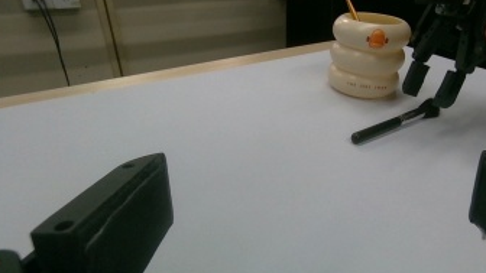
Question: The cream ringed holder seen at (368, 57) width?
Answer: Roughly 9.7 cm.

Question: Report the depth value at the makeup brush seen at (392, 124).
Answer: 35.5 cm or so.

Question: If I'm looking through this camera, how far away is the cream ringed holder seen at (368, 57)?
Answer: I'd estimate 39.8 cm.

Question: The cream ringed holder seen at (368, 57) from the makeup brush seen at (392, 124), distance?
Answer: Looks like 10.0 cm.

